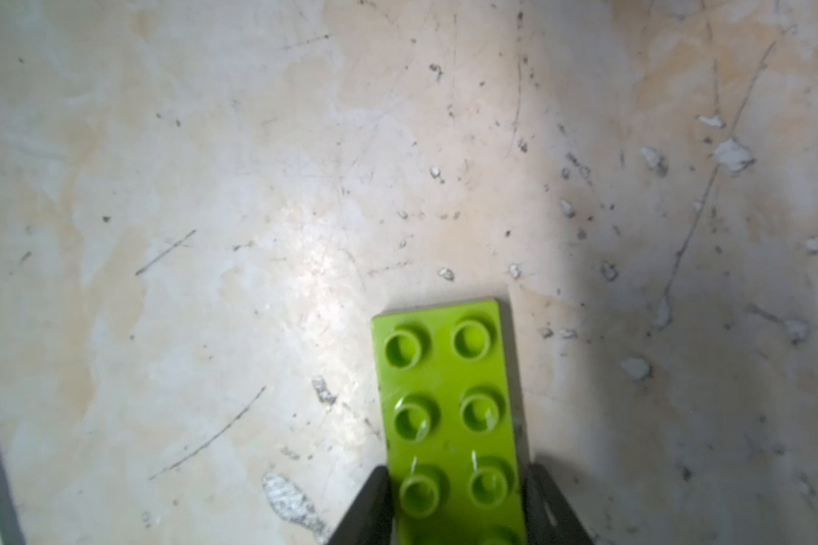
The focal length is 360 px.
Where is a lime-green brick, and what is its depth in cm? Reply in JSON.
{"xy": [441, 373], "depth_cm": 8.6}
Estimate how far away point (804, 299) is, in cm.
9.4
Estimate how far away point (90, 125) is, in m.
0.096
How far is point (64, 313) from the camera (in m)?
0.097
